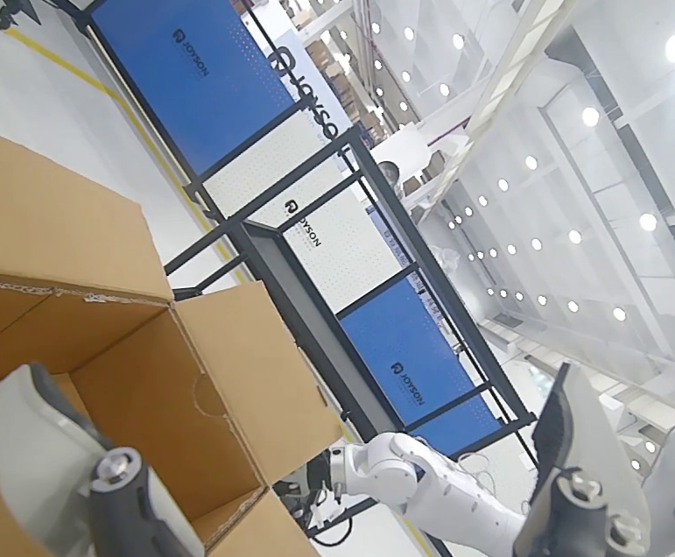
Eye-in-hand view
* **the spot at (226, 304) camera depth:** 51 cm.
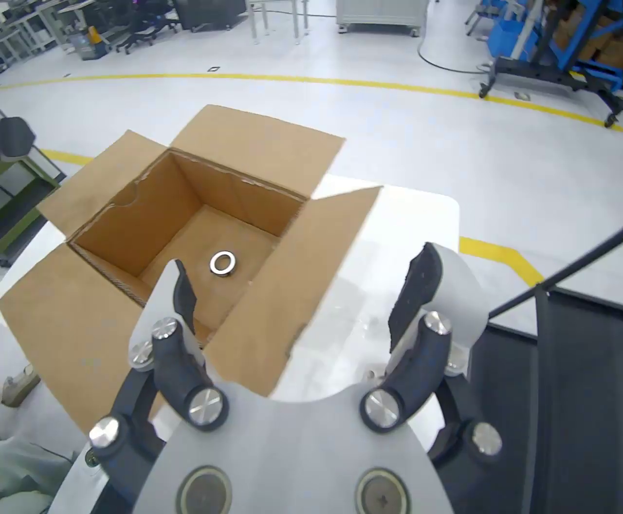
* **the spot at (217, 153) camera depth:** 39 cm.
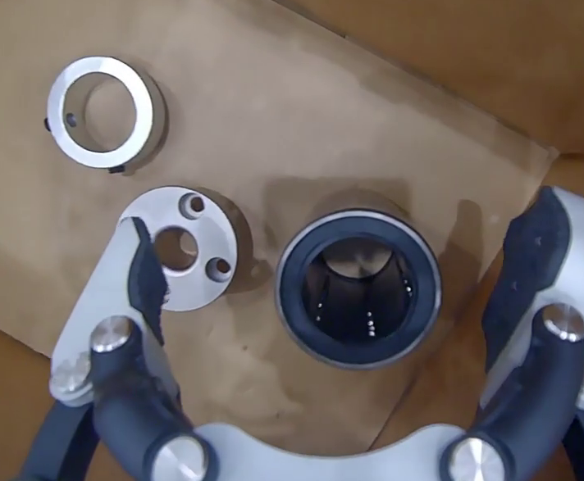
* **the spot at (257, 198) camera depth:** 18 cm.
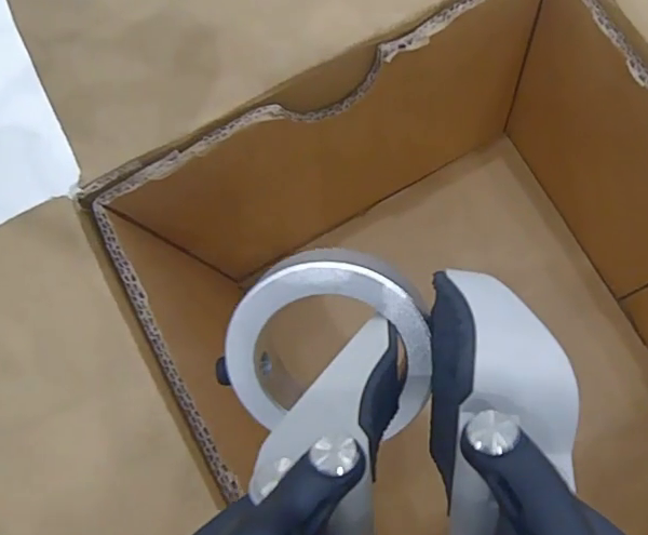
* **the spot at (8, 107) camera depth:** 45 cm.
